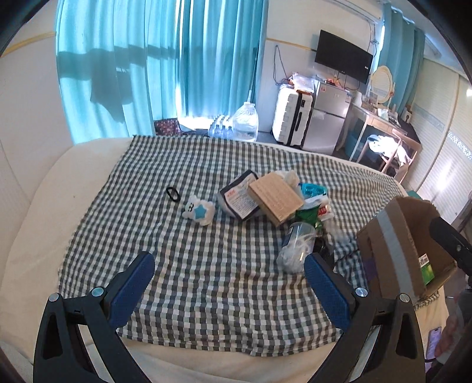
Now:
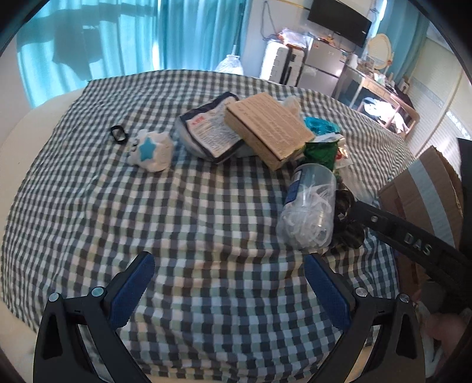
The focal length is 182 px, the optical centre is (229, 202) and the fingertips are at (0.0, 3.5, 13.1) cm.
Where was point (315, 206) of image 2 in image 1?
[301, 248]
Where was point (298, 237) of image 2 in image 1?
[289, 266]
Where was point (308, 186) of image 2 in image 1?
[296, 236]
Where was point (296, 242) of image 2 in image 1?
[289, 269]
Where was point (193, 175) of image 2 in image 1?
[227, 228]
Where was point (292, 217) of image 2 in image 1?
[285, 254]
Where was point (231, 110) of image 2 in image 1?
[251, 187]
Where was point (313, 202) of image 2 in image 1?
[299, 245]
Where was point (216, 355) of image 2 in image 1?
[240, 329]
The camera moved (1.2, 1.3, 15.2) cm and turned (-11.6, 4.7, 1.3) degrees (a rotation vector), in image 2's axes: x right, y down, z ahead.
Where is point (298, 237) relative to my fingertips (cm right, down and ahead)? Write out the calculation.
In image 1: (289, 266)
Lens distortion: too large to triangulate
Estimated depth ≈ 17.9 cm
Right of the camera ≈ 7.3 cm
Down from the camera ≈ 3.7 cm
From the fingertips = (right, down, depth) - fingertips = (7.3, 3.7, 17.9) - (0.0, 3.5, 13.1) = (7.3, 0.2, 4.8) cm
Would closing now pinch that exact spot? no
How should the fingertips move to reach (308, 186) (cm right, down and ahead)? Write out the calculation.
In image 1: (296, 236)
Lens distortion: small
Corrected for the turn = (296, 236) rotated by (11.6, -4.7, -1.3) degrees = (279, 197)
Parallax in x = 279 - 308 = -29 px
Pixels from centre = 279 - 229 = 50 px
Depth = (focal length * move right - pixels from centre * move ahead) / parallax = (182 * 1.2 - 50 * 15.2) / (-29) = (218.4 - 760) / (-29) = -541.6 / (-29) = 18.7 cm
Right of the camera ≈ 8.7 cm
Down from the camera ≈ -1.7 cm
From the fingertips = (right, down, depth) - fingertips = (8.7, -1.7, 18.7) - (0.0, 3.5, 13.1) = (8.7, -5.2, 5.6) cm
Would closing now pinch that exact spot? no
